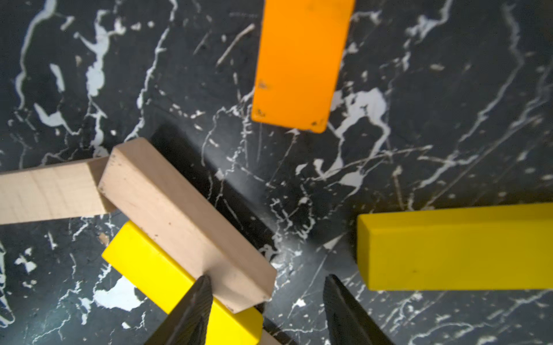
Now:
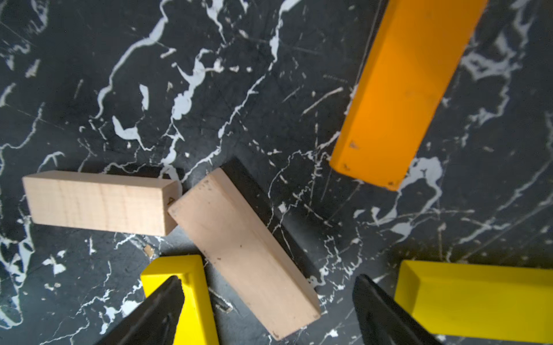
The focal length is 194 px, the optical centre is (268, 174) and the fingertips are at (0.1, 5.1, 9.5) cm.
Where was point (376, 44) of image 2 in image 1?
out of view
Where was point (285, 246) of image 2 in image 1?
[229, 217]
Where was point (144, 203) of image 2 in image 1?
[75, 183]
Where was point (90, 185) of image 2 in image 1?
[22, 174]
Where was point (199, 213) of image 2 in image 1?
[122, 191]
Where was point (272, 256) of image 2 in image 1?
[202, 233]
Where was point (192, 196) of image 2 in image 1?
[109, 173]
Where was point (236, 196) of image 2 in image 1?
[160, 167]
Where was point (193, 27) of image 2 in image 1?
out of view
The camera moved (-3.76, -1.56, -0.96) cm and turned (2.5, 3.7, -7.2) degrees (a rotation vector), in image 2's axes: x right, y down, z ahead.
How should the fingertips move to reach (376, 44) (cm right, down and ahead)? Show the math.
In image 1: out of view, so can't triangulate
Depth by eye ~ 7.7 cm
Right of the camera ~ 4.3 cm
Down from the camera ~ -4.9 cm
Offset = (right, down, depth) - fingertips = (4.3, -4.9, 7.7) - (0.1, 5.1, 9.5) = (4.2, -10.0, -1.8) cm
Between the fingers? no
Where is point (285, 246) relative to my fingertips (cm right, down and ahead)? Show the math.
In image 1: (229, 217)
Lens distortion: small
Without the rotation = (229, 217) rotated by (-2.5, -3.7, 7.2) degrees = (210, 221)
Parallax in x = 210 - 285 = -75 px
Pixels from centre = 210 - 268 = -58 px
Depth = (focal length * move right - pixels from centre * move ahead) / parallax = (194 * (-3.76) - (-58) * (-0.96)) / (-75) = (-729.44 - 55.68) / (-75) = -785.12 / (-75) = 10.5 cm
Right of the camera ~ 0.9 cm
Down from the camera ~ 3.7 cm
Offset = (right, down, depth) - fingertips = (0.9, 3.7, 10.5) - (0.1, 5.1, 9.5) = (0.8, -1.4, 1.0) cm
Between the fingers? no
